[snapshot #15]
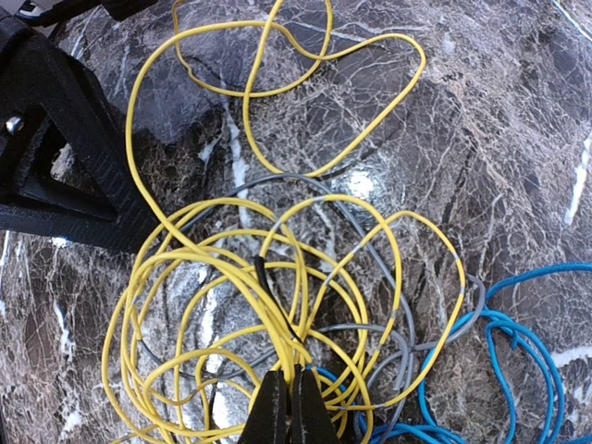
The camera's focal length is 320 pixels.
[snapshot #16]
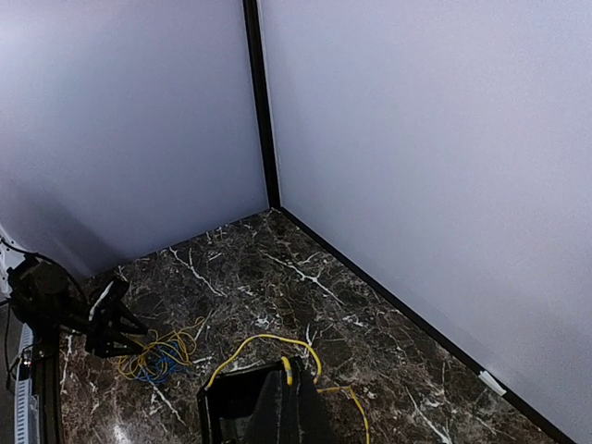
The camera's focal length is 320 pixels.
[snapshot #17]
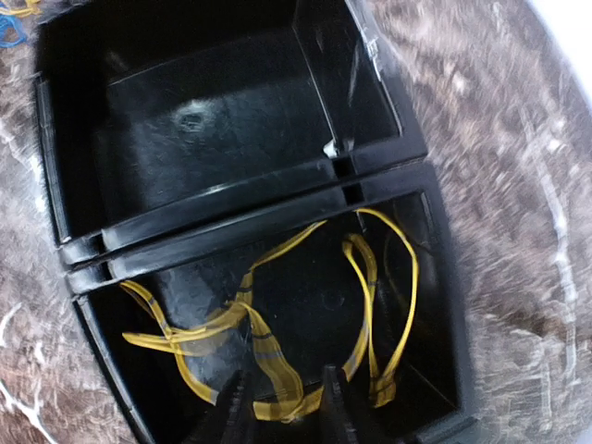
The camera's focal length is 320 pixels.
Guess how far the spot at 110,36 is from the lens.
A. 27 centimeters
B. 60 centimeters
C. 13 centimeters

C.

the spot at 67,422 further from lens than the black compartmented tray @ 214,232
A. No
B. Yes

B.

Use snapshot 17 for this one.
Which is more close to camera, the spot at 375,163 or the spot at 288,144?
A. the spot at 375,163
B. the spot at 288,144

A.

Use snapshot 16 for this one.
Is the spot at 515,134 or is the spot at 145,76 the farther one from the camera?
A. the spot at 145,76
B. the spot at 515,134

A.

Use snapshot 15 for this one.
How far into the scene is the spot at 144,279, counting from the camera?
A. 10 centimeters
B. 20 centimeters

A.

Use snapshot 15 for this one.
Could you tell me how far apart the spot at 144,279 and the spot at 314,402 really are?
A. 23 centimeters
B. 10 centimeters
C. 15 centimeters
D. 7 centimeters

D.

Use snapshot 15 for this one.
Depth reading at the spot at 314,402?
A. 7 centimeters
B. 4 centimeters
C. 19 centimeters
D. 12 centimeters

A.

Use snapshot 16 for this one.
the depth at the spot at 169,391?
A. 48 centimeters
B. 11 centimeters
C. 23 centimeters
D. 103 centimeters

A.

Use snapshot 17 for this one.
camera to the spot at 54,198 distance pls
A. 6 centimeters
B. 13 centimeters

B.

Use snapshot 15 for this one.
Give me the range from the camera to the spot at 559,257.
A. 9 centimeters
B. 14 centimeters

A.

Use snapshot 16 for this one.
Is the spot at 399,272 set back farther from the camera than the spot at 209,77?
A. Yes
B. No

B.

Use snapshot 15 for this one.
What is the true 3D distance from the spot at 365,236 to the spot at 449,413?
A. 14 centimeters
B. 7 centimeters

B.

